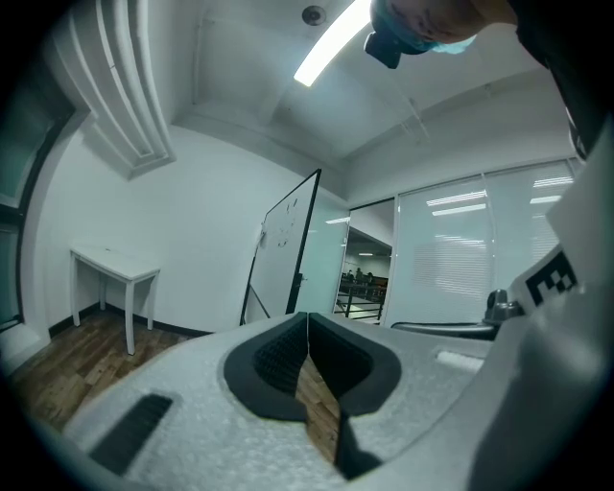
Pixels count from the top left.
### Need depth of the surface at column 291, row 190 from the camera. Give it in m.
Looks like 2.02m.

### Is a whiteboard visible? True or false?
True.

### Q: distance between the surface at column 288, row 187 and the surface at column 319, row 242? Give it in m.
My estimate is 0.93m.

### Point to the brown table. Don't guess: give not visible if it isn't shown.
not visible

